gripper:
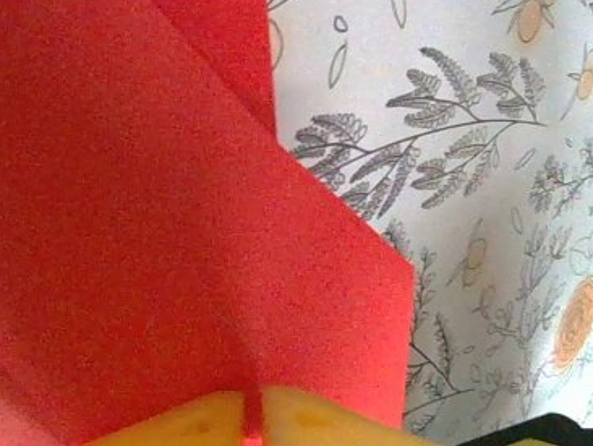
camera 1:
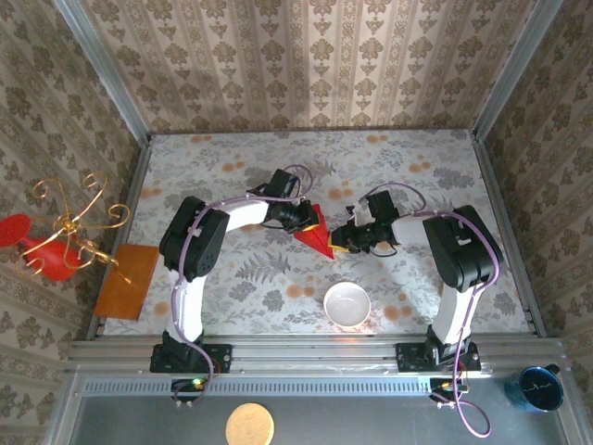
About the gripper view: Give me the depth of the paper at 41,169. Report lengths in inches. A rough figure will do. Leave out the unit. 3
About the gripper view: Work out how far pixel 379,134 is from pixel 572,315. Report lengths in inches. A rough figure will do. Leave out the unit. 6
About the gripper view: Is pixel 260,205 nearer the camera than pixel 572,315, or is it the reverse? pixel 260,205
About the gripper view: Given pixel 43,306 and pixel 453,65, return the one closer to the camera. pixel 43,306
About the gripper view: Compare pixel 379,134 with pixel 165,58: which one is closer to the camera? pixel 165,58
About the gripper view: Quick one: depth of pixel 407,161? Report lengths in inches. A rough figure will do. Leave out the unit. 5
